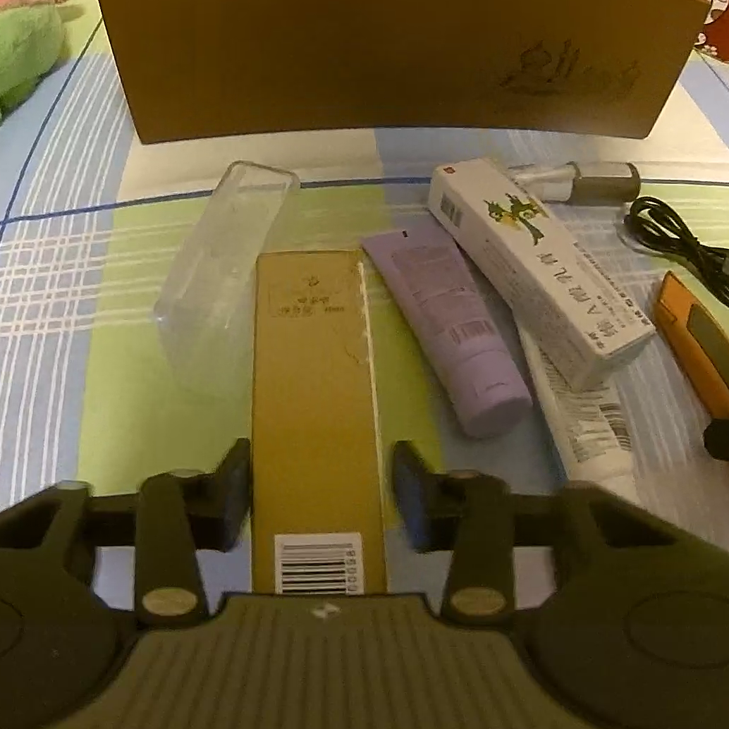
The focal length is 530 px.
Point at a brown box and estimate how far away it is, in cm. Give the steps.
Location: (317, 478)
Edge pixels: (253, 422), (376, 422)
Span in pixels = 376 − 253 = 123 px
Actual span ≈ 3.2 cm
Distance = focal length × actual span ÷ span in pixels = 530 × 3.2 ÷ 123 = 13.8 cm
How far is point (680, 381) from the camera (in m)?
0.214
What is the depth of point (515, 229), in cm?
21.9
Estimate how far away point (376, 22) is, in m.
0.230
